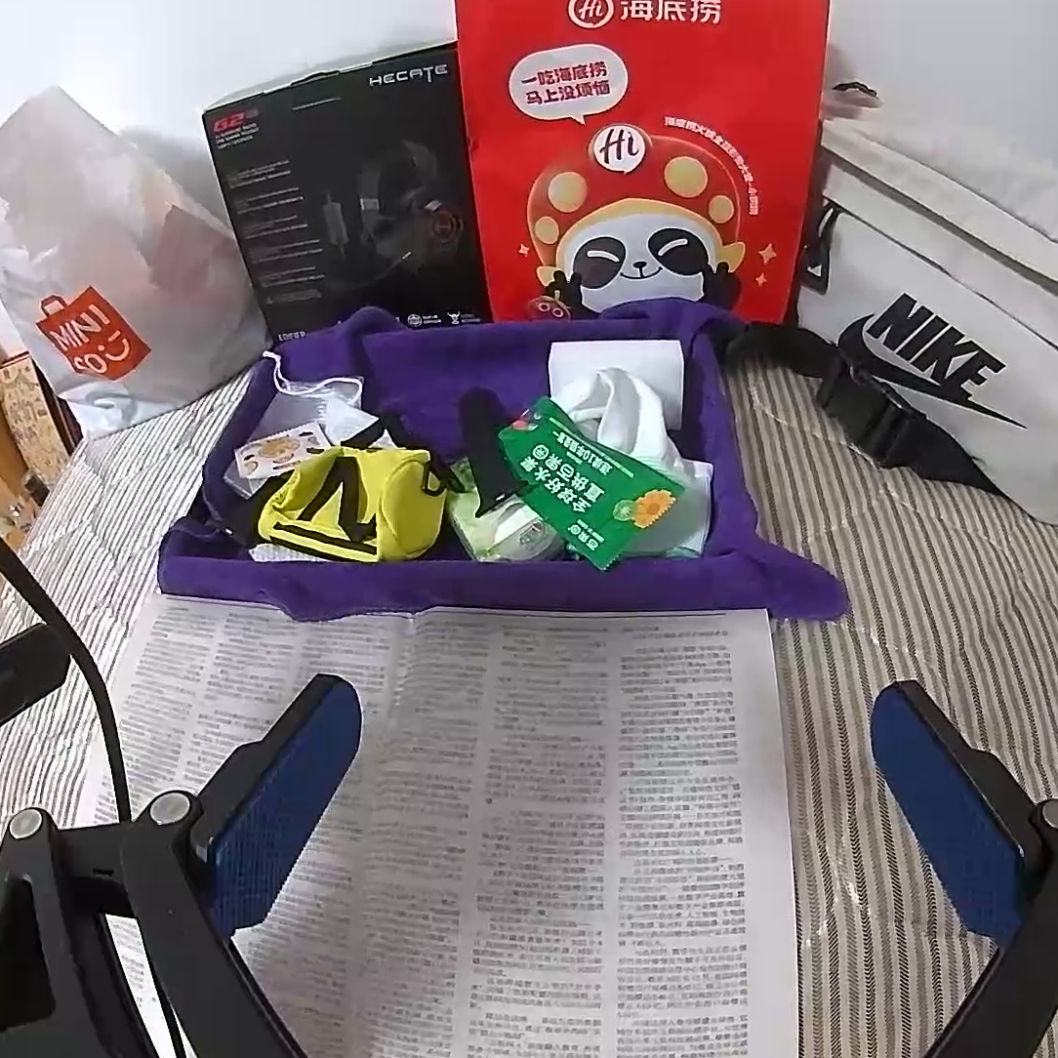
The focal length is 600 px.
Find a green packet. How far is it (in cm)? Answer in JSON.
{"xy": [590, 491], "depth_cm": 30.0}
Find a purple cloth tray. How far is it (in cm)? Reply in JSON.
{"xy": [417, 376], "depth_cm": 41.0}
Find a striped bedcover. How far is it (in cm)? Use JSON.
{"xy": [1030, 628], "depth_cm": 28.3}
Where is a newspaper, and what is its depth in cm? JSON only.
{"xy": [536, 905], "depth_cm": 20.5}
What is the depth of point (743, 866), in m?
0.214
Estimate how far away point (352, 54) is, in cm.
34.2
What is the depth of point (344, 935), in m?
0.190
